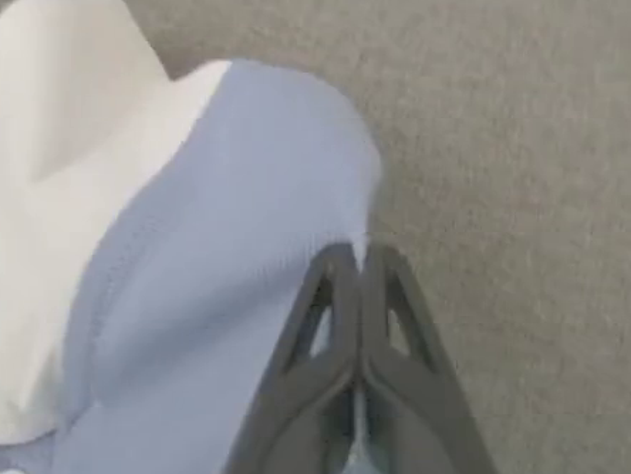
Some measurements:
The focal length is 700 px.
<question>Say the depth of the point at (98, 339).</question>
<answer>14.9 cm.</answer>
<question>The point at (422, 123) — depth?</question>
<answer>22.4 cm.</answer>
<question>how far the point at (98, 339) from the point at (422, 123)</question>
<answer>12.3 cm.</answer>
